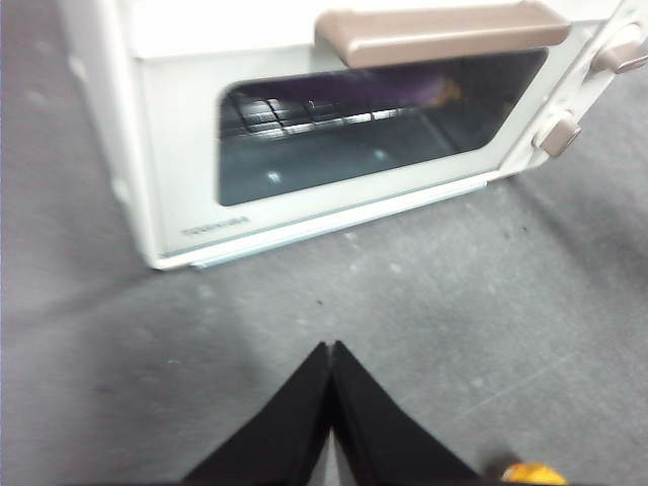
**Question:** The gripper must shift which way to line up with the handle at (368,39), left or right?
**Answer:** It's right for the handle at (368,39).

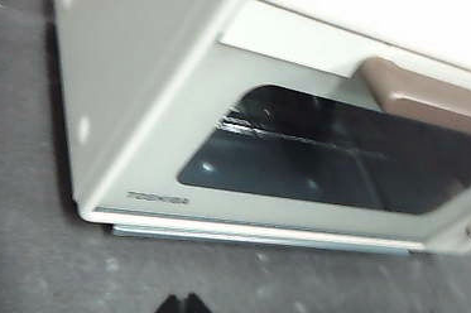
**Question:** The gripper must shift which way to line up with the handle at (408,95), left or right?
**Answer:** It's right for the handle at (408,95).

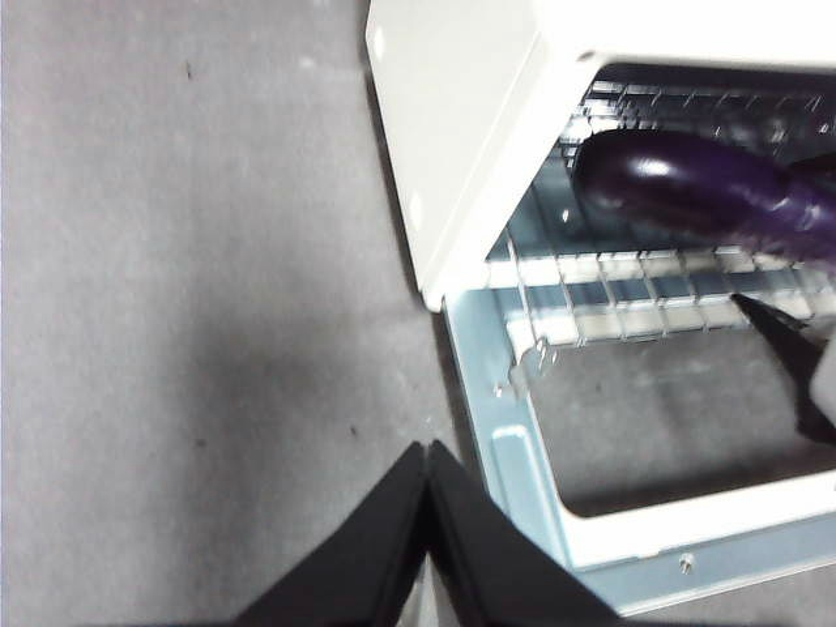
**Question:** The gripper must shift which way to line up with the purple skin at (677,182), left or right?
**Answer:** It's right for the purple skin at (677,182).

